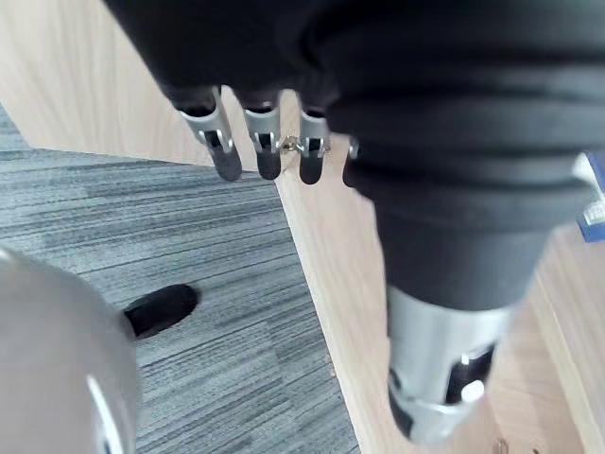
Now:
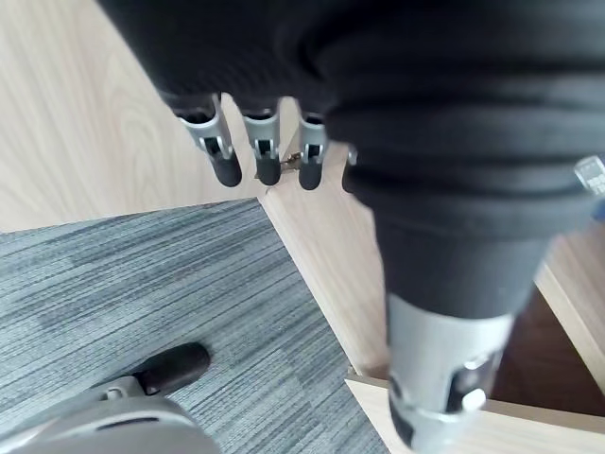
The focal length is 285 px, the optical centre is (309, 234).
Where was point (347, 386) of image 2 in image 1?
[320, 372]
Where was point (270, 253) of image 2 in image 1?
[274, 230]
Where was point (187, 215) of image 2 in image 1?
[204, 176]
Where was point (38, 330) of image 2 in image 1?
[40, 248]
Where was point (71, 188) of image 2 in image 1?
[109, 115]
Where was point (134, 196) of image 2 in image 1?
[163, 140]
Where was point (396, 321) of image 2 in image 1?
on the gripper
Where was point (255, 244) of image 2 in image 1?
[261, 219]
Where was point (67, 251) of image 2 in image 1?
[84, 181]
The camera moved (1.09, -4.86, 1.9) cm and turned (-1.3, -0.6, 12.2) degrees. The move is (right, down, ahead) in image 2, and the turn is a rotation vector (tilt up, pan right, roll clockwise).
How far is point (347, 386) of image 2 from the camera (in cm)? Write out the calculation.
Same point in image 1: (320, 372)
Lens distortion: small
With the camera's turn undone = (320, 372) rotated by (1.3, 0.6, -12.2) degrees = (351, 359)
Parallax in y = 359 - 386 = -27 px
Pixels from centre = 359 - 234 = 125 px
Depth = (focal length · move down - pixels from centre · move ahead) / parallax = (285 · (-4.86) - 125 · 1.9) / (-27) = (-1385.1 - 237.5) / (-27) = -1622.6 / (-27) = 60.1 cm
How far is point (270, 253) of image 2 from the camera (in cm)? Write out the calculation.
Same point in image 1: (274, 230)
Lens distortion: small
With the camera's turn undone = (274, 230) rotated by (1.3, 0.6, -12.2) degrees = (276, 231)
Parallax in y = 231 - 253 = -22 px
Pixels from centre = 231 - 234 = -3 px
Depth = (focal length · move down - pixels from centre · move ahead) / parallax = (285 · (-4.86) - (-3) · 1.9) / (-22) = (-1385.1 - (-5.7)) / (-22) = -1379.4 / (-22) = 62.7 cm
